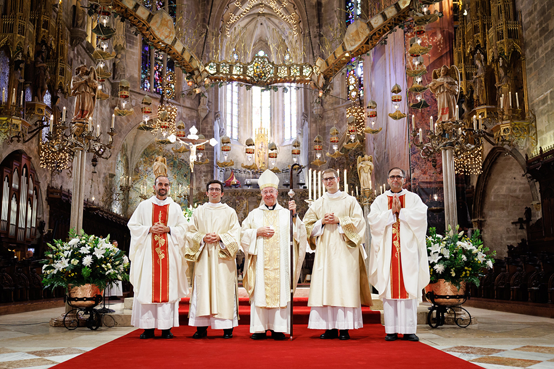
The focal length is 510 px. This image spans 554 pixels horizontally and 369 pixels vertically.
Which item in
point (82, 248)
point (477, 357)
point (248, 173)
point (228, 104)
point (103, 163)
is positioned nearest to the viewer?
point (477, 357)

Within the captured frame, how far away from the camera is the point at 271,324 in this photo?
5453 millimetres

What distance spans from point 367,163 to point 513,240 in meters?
4.65

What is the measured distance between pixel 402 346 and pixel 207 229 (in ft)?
8.24

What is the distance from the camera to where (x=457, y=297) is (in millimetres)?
6320

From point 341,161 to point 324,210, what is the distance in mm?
15859

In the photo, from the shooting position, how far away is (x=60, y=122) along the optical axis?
31.0 ft

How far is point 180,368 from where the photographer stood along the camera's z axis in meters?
3.62

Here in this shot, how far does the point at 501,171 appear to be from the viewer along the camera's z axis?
44.3 feet

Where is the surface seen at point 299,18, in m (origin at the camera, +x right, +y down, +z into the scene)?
(1.03, -7.62, 23.44)

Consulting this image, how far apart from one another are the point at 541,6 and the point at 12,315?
12.1 m

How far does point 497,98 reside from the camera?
40.5 feet

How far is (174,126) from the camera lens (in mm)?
20672

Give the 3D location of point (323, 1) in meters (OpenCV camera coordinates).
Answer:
(2.15, -8.47, 23.70)

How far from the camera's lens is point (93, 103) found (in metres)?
8.17

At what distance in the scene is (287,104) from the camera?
87.9ft

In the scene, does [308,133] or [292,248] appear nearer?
[292,248]

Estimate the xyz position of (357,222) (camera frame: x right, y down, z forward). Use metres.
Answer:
(0.89, 0.42, 5.64)

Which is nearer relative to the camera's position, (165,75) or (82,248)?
(82,248)

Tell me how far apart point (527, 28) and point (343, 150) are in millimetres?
10194

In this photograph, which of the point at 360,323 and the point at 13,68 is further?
the point at 13,68

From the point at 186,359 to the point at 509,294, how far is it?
8217 millimetres

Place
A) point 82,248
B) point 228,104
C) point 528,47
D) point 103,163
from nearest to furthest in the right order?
point 82,248, point 528,47, point 103,163, point 228,104
